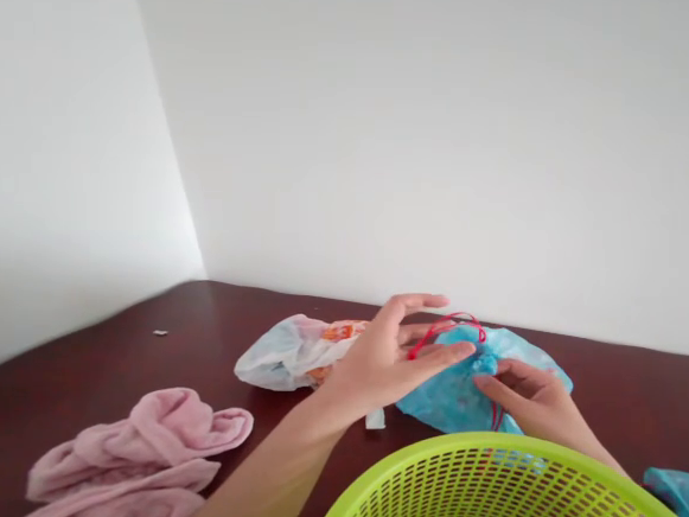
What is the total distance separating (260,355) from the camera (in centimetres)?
56.1

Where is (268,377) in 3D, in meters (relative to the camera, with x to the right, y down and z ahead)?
(-0.109, 0.233, 0.542)

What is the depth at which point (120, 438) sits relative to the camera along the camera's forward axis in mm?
425

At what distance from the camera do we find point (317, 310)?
2.953 feet

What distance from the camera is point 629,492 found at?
0.657 feet

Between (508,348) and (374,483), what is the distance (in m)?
0.351

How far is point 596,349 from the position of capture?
752mm

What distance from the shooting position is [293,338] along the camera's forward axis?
1.905 feet

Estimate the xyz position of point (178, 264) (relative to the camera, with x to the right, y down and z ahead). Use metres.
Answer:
(-0.382, 0.034, 1.001)

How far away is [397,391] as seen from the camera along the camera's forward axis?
29.0 centimetres

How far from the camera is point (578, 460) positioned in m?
0.226

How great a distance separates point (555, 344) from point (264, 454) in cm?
77.3

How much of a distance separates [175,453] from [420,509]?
290 millimetres

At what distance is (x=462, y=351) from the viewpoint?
1.004 ft

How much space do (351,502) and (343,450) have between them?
0.330 metres

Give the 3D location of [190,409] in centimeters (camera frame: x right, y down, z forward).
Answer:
(-19.3, 25.9, 48.2)
